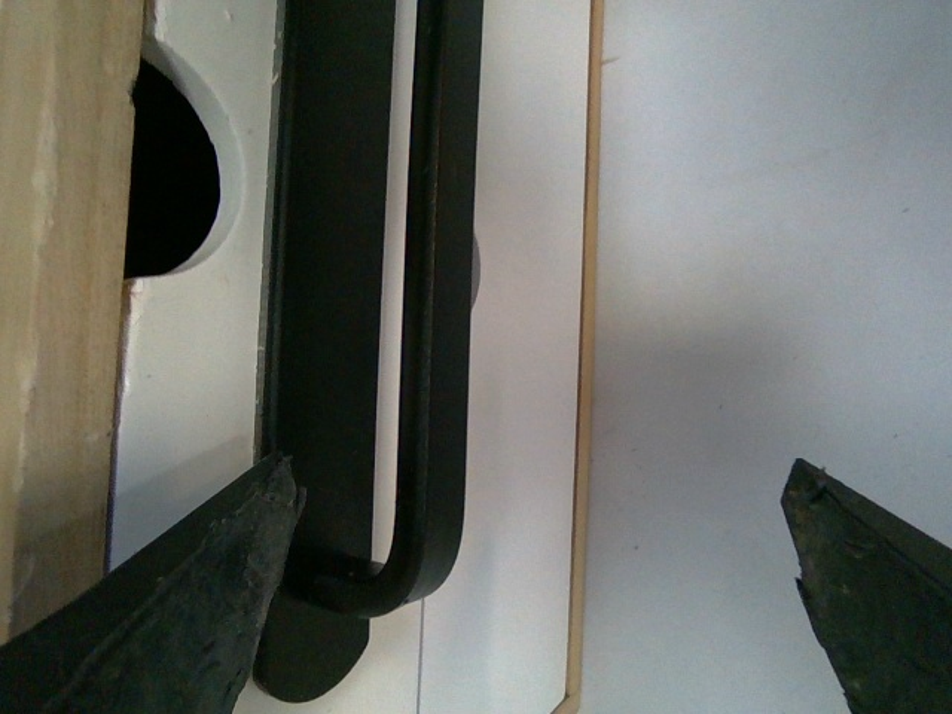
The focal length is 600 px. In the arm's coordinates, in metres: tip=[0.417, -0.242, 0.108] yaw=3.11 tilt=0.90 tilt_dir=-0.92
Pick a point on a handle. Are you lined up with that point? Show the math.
Handle: at (439, 298)
Where the gripper would land if lowered straight down: (747, 469)
Offset right in the picture ≈ -0.009 m
Offset up in the picture ≈ 0.032 m
Picture right, in the arm's axes = (cos(yaw), sin(yaw)) = (cos(3.11), sin(3.11)) = (-1.000, 0.032)
Picture up, in the arm's axes = (-sin(yaw), cos(yaw)) = (-0.032, -1.000)
Move = offset right × picture right + offset up × picture up = -0.009 × (-1.000, 0.032) + 0.032 × (-0.032, -1.000) = (0.008, -0.032) m
New position = tip + move = (0.417, -0.242) + (0.008, -0.032) = (0.425, -0.274) m
Length of the move = √(0.008² + (-0.032)²) = 0.033 m
Lined up (within 0.02 m)? 0.033 ≥ 0.02, so no
